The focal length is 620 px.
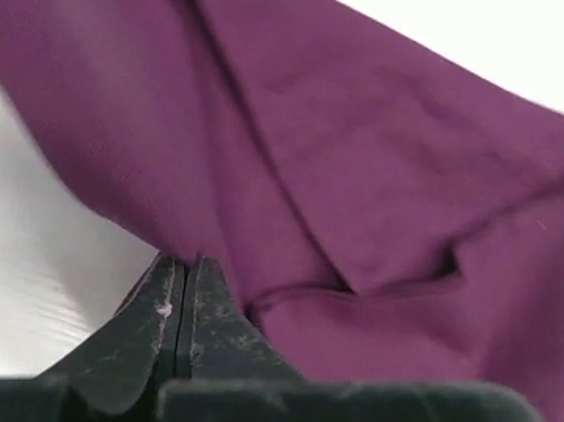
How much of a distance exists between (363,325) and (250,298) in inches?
2.55

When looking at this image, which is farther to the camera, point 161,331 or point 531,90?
point 531,90

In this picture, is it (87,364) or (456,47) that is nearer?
(87,364)

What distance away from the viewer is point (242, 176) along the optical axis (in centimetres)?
29.2

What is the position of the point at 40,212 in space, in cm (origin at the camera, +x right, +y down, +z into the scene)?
(-10.3, 0.1, 25.2)

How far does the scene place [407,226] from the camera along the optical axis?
1.084ft

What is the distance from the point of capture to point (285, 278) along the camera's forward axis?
1.005ft

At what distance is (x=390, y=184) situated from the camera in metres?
0.324

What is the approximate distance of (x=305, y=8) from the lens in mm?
284

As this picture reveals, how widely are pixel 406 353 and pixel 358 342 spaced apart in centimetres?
2.9

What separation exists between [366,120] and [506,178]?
0.093 meters

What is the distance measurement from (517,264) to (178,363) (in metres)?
0.313

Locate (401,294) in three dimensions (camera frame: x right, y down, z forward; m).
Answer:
(0.061, 0.043, 0.329)

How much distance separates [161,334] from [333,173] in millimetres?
225

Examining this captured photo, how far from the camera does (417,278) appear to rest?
0.336 meters

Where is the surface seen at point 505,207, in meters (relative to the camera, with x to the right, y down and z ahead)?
(0.123, -0.002, 0.358)

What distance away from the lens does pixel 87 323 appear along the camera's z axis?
0.273 meters

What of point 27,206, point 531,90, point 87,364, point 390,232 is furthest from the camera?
point 531,90

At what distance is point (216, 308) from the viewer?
0.105 metres

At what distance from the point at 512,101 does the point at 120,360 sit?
1.015 feet

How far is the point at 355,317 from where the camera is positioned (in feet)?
1.054

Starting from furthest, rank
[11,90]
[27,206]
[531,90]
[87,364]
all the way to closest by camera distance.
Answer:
1. [531,90]
2. [27,206]
3. [11,90]
4. [87,364]

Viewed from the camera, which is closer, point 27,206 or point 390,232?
point 27,206
